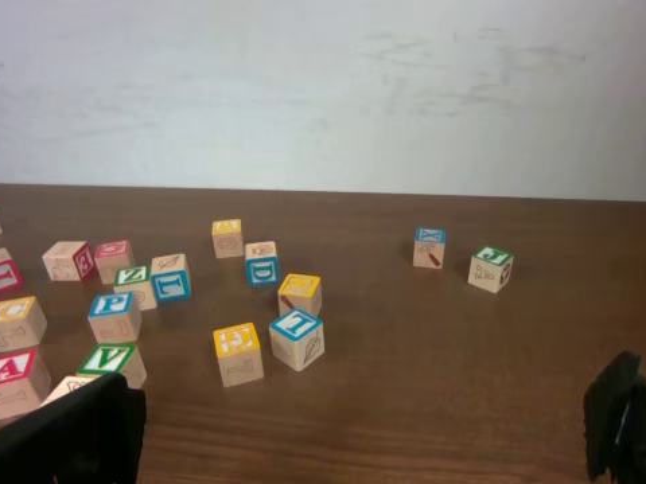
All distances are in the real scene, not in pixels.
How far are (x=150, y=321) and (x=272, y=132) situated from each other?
1.050 ft

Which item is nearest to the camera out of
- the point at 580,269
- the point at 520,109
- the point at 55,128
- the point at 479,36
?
the point at 580,269

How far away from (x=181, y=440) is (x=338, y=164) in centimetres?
42.3

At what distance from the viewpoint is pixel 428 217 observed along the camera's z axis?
0.559 m

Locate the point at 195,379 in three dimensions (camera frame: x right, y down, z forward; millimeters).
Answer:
(-96, 105, 336)

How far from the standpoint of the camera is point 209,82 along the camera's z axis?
58.8 centimetres

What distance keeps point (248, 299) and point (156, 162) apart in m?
0.340

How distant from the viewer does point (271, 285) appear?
0.441 m

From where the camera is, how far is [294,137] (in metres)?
0.610

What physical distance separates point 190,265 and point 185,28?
1.013 feet

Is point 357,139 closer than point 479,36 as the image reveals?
No

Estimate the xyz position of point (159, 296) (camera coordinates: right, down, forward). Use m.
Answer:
(-0.152, 0.051, 0.416)

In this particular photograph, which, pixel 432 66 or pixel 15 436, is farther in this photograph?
pixel 432 66

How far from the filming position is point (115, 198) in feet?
2.120

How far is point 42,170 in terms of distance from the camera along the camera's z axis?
0.691 meters

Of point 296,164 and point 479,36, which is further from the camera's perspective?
point 296,164

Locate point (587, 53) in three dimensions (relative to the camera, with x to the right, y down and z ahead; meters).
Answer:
(0.317, -0.227, 0.502)

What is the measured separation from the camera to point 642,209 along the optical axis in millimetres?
563

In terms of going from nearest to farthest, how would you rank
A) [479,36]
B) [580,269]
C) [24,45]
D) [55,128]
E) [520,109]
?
[580,269], [479,36], [520,109], [24,45], [55,128]

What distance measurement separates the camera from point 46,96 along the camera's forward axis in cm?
62.9

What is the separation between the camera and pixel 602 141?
0.550 metres

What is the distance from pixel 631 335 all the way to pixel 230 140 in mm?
525

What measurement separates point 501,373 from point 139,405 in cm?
29.9
